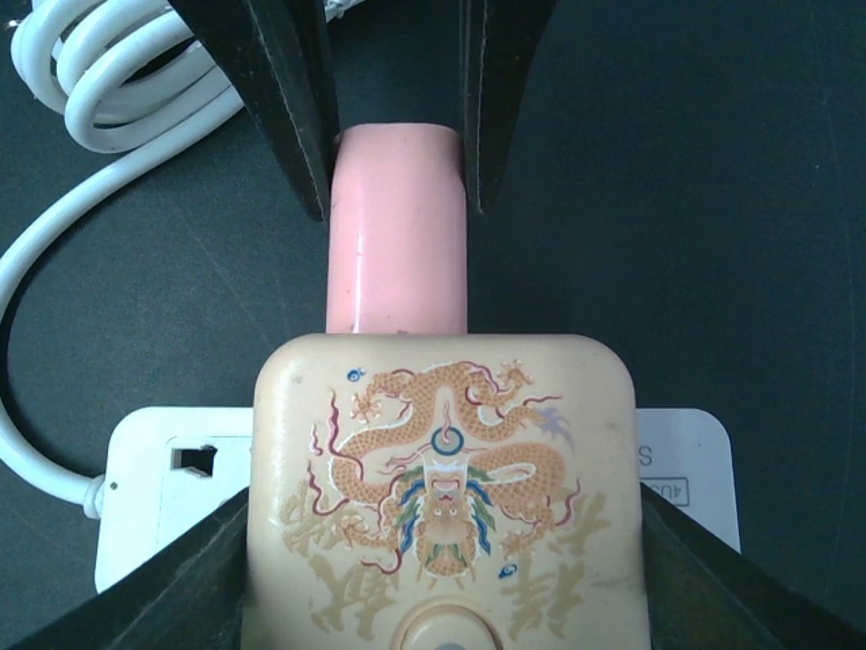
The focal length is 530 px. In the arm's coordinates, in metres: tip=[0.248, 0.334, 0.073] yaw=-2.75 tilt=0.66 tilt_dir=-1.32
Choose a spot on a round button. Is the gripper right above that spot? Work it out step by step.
Round button: at (449, 626)
Going straight down, the gripper lands at: (442, 511)
Error right in the picture: about -0.001 m
Error up in the picture: about -0.011 m
Picture right, in the arm's axes = (cos(yaw), sin(yaw)) = (cos(-2.75), sin(-2.75)) = (-0.924, -0.382)
Picture up, in the arm's axes = (-sin(yaw), cos(yaw)) = (0.382, -0.924)
Move = error right * picture right + error up * picture up = -0.001 * (-0.924, -0.382) + (-0.011) * (0.382, -0.924) = (-0.003, 0.011) m
Target = tip + move = (0.248, 0.334) + (-0.003, 0.011) = (0.245, 0.345) m
Length of the move = sqrt((-0.003)^2 + 0.011^2) = 0.011 m
Lined up (within 0.02 m)? 0.011 < 0.02, so yes
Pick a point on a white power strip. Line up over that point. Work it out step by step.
White power strip: at (179, 461)
Going straight down, the gripper lands at: (442, 511)
Error right in the picture: about -0.062 m
Error up in the picture: about 0.007 m
Picture right, in the arm's axes = (cos(yaw), sin(yaw)) = (cos(-2.75), sin(-2.75)) = (-0.924, -0.382)
Picture up, in the arm's axes = (-sin(yaw), cos(yaw)) = (0.382, -0.924)
Move = error right * picture right + error up * picture up = -0.062 * (-0.924, -0.382) + 0.007 * (0.382, -0.924) = (0.060, 0.017) m
Target = tip + move = (0.248, 0.334) + (0.060, 0.017) = (0.308, 0.351) m
Length of the move = sqrt(0.060^2 + 0.017^2) = 0.062 m
Lined up to begin with (within 0.02 m)? 0.062 >= 0.02, so no
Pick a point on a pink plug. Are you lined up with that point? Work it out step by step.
Pink plug: at (398, 195)
Going straight down, the gripper lands at: (442, 511)
Error right in the picture: about -0.009 m
Error up in the picture: about 0.058 m
Picture right, in the arm's axes = (cos(yaw), sin(yaw)) = (cos(-2.75), sin(-2.75)) = (-0.924, -0.382)
Picture up, in the arm's axes = (-sin(yaw), cos(yaw)) = (0.382, -0.924)
Move = error right * picture right + error up * picture up = -0.009 * (-0.924, -0.382) + 0.058 * (0.382, -0.924) = (0.030, -0.050) m
Target = tip + move = (0.248, 0.334) + (0.030, -0.050) = (0.278, 0.284) m
Length of the move = sqrt(0.030^2 + (-0.050)^2) = 0.058 m
Lined up (within 0.02 m)? 0.058 >= 0.02, so no
